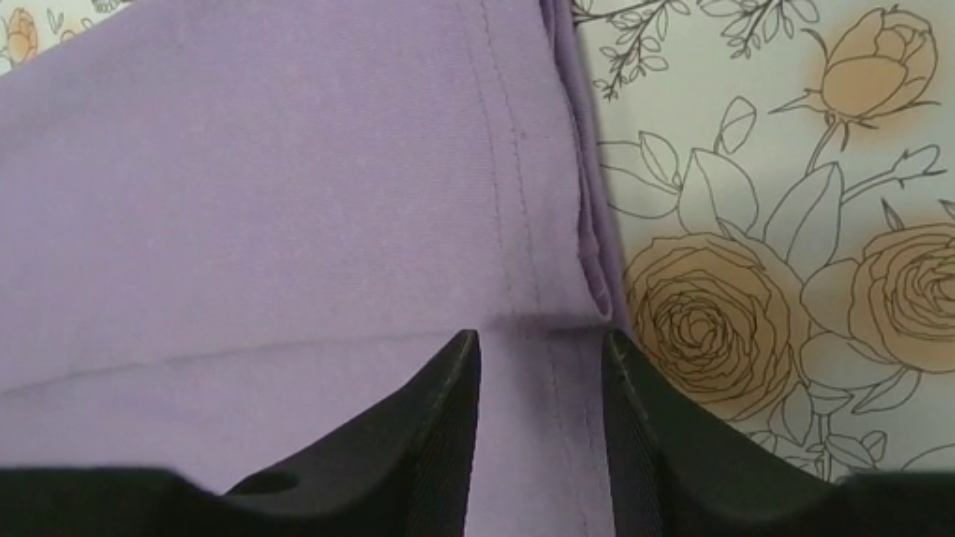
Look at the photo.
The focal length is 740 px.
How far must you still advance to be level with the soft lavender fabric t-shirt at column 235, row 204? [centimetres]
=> Around 5.4 cm forward.
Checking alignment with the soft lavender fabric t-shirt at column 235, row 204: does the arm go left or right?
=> Left, as far as I can tell.
